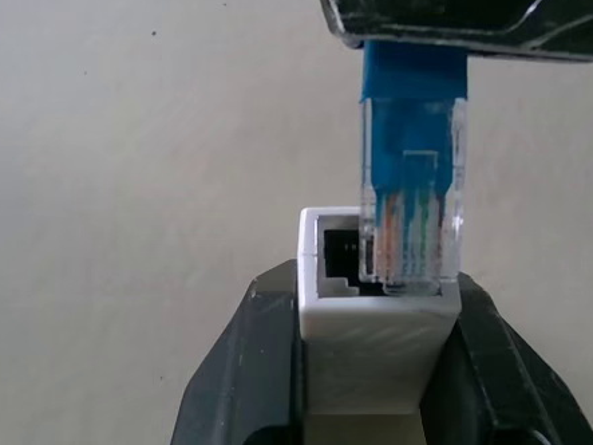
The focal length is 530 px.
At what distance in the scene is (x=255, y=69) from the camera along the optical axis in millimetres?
134

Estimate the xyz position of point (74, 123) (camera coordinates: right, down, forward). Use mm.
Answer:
(-50, -22, 122)

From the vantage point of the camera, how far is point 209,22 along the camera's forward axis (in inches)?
5.60

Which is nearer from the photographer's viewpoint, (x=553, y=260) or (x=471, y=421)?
(x=471, y=421)

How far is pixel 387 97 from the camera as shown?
62mm

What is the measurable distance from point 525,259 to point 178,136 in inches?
3.17

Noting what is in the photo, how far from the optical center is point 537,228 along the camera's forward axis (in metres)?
0.114

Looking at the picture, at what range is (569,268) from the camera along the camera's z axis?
10.9 centimetres

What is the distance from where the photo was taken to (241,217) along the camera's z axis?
0.111 metres

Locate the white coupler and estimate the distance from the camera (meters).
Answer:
[374, 329], 0.069 meters

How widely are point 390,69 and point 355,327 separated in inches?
1.29

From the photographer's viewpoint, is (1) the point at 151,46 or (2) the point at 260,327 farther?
(1) the point at 151,46

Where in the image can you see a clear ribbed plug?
(416, 215)

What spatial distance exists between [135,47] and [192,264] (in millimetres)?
64

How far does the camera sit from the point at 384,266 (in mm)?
64

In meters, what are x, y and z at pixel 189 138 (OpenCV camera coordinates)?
(-0.024, -0.019, 0.121)

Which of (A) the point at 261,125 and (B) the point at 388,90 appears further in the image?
(A) the point at 261,125

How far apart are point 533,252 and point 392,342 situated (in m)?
0.055

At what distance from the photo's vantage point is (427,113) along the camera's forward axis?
6.3 cm
